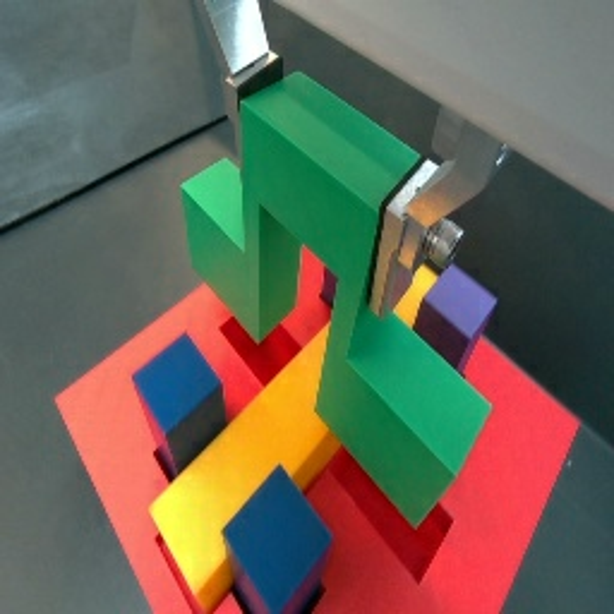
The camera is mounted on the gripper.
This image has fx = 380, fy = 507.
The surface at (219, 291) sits 204 mm from the camera.
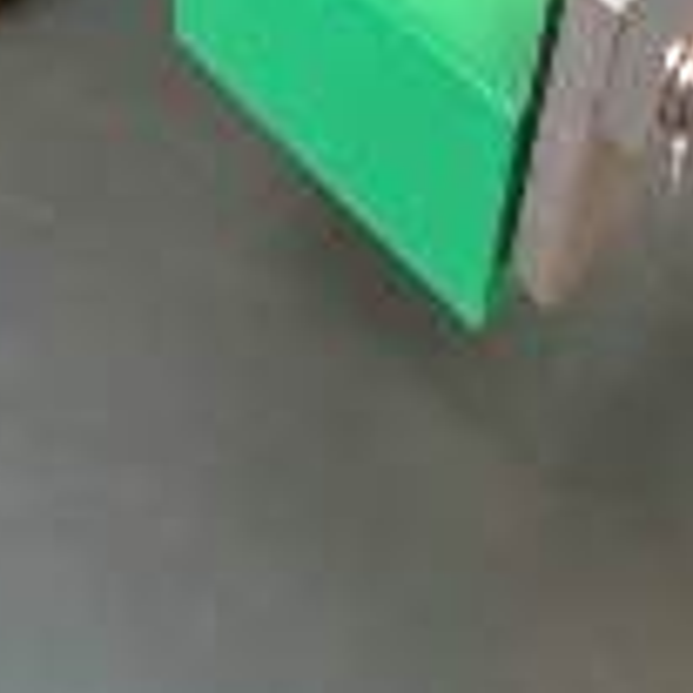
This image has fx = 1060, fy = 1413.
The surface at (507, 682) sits 169 mm from the camera.
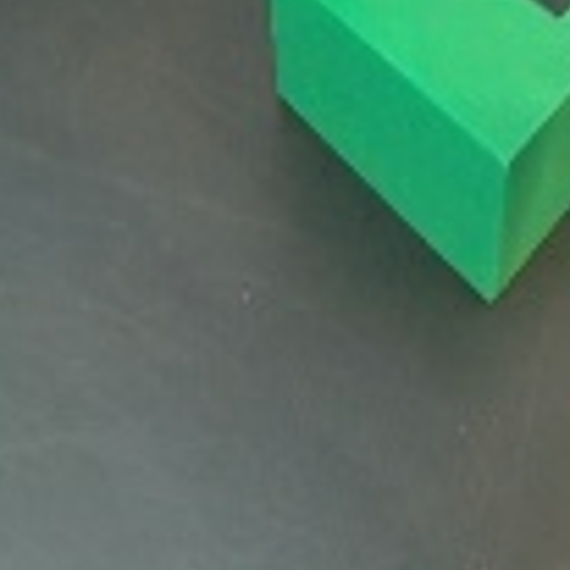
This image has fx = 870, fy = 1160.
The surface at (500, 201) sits 144 mm from the camera.
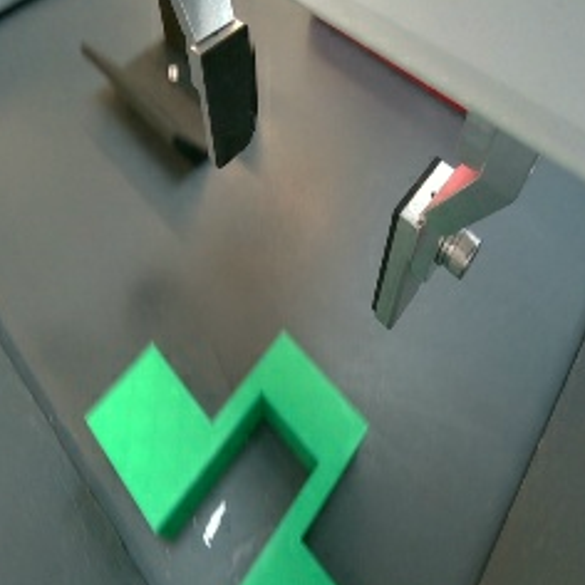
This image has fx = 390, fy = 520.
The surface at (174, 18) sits 344 mm from the camera.
